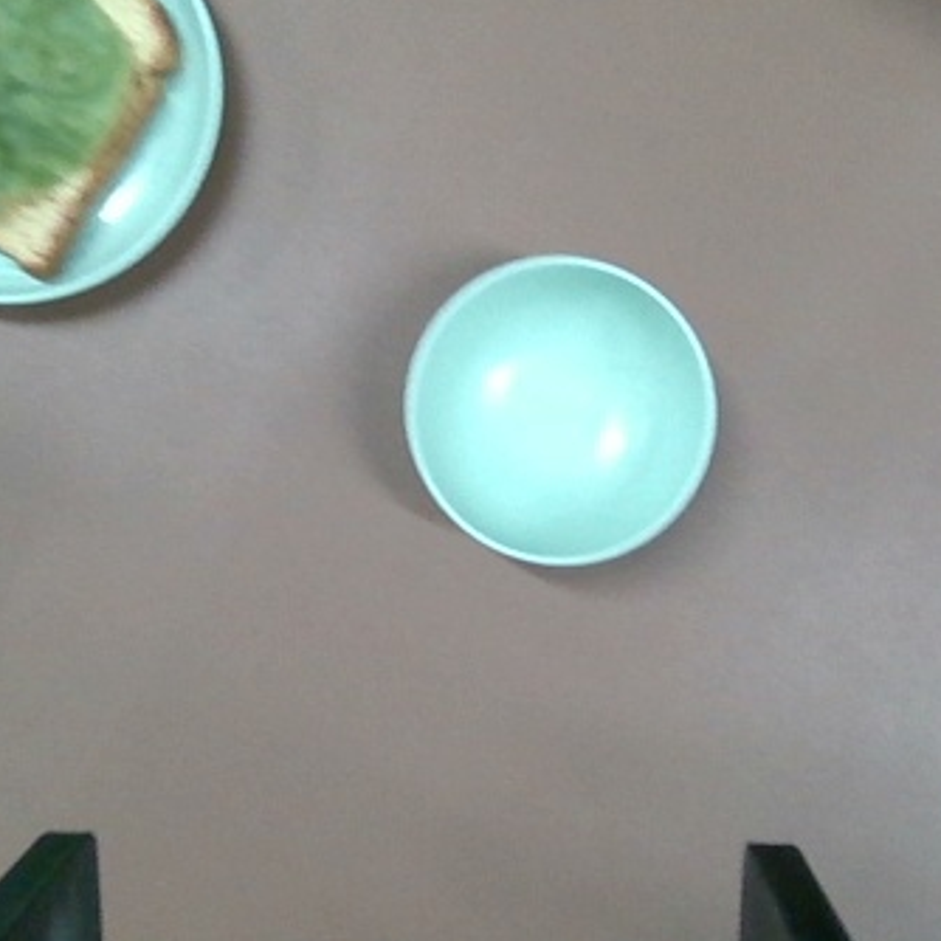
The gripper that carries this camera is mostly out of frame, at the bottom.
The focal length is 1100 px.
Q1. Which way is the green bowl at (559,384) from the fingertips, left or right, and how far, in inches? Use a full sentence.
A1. The side-to-side move that centers the gripper on the green bowl at (559,384) is 1.7 inches right.

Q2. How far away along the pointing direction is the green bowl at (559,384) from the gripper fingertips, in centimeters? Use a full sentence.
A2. Depth-wise, along the approach, the green bowl at (559,384) lies in front of the fingers by 36.8 centimeters.

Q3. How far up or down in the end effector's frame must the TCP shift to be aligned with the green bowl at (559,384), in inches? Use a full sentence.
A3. The gripper's vertical error to the green bowl at (559,384), expressed in its own frame, is 3.1 inches up.

